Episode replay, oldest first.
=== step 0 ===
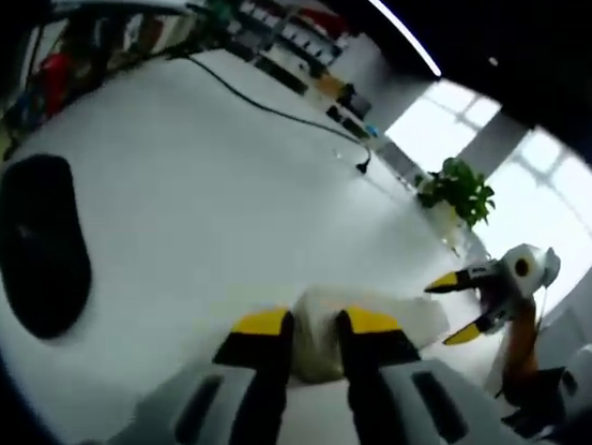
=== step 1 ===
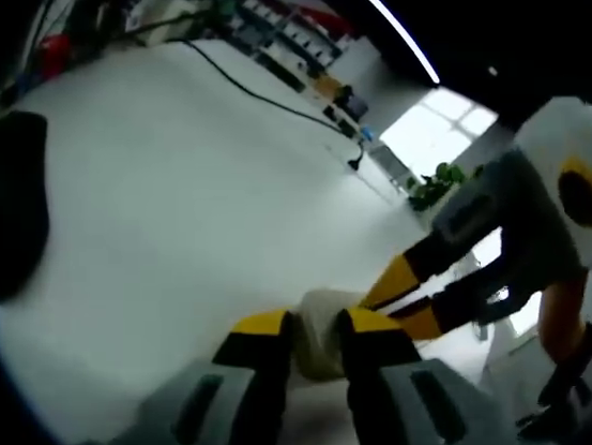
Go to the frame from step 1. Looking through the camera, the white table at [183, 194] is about 13.0 centimetres away.
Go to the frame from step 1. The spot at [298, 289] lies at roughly 15.0 centimetres from the camera.
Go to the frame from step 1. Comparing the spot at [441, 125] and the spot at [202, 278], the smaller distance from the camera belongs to the spot at [202, 278].
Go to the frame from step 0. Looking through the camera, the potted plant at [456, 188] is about 83.6 centimetres away.
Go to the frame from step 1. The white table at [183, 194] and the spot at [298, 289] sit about 9.8 centimetres from each other.
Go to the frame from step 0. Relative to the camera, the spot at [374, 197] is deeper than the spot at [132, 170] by 35.3 centimetres.
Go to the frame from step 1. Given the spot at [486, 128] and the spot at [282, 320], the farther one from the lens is the spot at [486, 128].
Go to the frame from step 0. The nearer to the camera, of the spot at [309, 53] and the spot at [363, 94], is the spot at [309, 53].
